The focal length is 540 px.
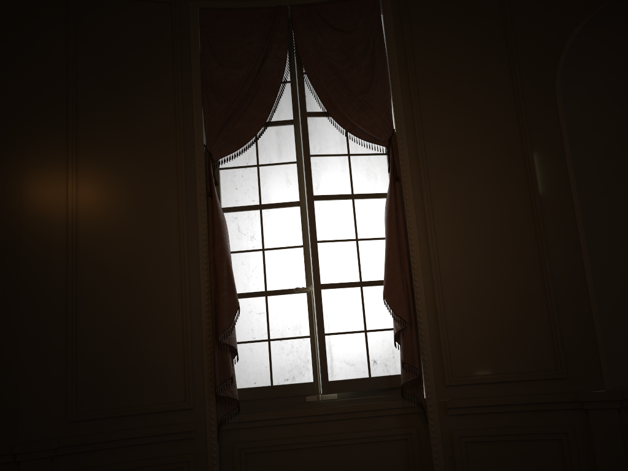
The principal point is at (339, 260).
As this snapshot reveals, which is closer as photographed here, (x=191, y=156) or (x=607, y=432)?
(x=607, y=432)

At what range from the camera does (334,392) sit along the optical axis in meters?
3.52

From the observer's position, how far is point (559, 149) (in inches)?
130

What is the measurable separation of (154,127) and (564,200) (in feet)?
8.72

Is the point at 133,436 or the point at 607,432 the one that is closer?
the point at 607,432

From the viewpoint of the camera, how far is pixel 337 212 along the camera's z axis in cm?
378

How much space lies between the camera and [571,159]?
326 cm

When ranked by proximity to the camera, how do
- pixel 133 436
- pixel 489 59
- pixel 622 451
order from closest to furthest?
1. pixel 622 451
2. pixel 133 436
3. pixel 489 59

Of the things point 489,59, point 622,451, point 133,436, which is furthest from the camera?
point 489,59

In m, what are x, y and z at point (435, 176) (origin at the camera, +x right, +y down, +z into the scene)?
(0.63, -0.55, 3.57)

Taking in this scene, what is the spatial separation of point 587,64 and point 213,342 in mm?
2975

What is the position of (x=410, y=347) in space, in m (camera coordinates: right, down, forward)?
(0.44, 0.54, 3.38)

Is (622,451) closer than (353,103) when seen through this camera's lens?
Yes

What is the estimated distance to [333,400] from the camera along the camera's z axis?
3.60 meters

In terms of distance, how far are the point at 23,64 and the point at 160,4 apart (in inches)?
39.7

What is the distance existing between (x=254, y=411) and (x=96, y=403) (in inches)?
38.1

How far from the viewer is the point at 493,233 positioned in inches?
134

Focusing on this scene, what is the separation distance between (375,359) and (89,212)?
2.05 m

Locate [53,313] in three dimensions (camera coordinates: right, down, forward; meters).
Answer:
(-1.68, 0.31, 3.19)

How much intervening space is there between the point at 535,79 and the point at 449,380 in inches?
76.9

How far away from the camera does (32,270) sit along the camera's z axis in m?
3.18

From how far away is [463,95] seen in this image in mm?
3589

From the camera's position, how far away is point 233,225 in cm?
385
